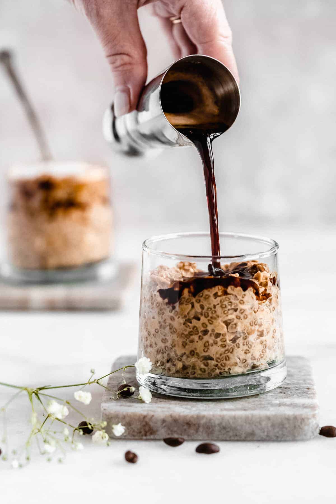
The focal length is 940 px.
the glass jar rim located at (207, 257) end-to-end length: 69 mm
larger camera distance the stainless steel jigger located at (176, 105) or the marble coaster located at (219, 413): the stainless steel jigger
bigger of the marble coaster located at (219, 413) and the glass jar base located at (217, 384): the marble coaster
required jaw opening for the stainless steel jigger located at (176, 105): 41 mm
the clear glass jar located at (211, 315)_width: 68 mm
